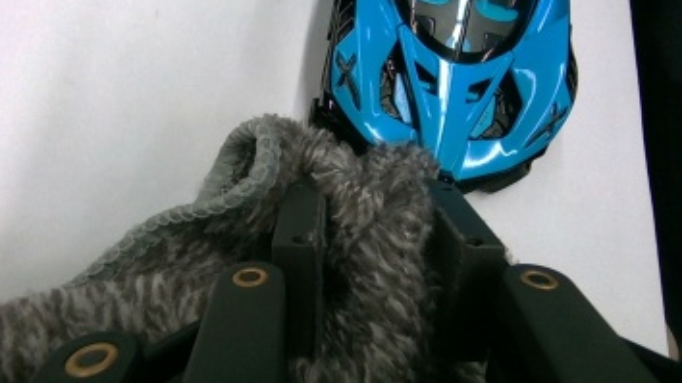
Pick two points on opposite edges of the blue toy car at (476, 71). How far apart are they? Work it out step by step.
Actual size ~ 6.8 cm
Opposite edges: (324, 71), (575, 71)
Size in the image = 575 - 324 = 251 px
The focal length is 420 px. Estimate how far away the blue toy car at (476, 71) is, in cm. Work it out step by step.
Distance from the camera = focal length * actual size / size in the image = 420 * 6.8 / 251 = 11.4 cm
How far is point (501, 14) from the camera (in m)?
0.114
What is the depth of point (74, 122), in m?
0.113
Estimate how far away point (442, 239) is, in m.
0.081
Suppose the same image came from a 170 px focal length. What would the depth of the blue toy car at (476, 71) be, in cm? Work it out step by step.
Distance from the camera = focal length * actual size / size in the image = 170 * 6.8 / 251 = 4.6 cm
